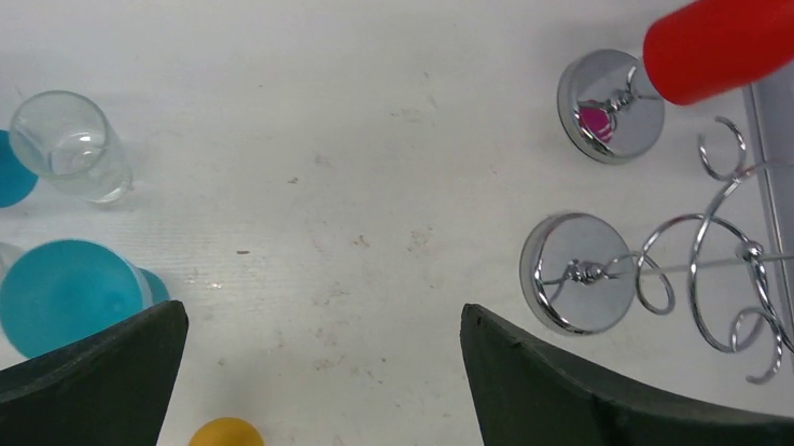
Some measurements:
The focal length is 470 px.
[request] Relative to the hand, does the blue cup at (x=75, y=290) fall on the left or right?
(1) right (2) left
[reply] 2
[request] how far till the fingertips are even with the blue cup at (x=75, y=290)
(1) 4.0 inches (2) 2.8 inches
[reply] 1
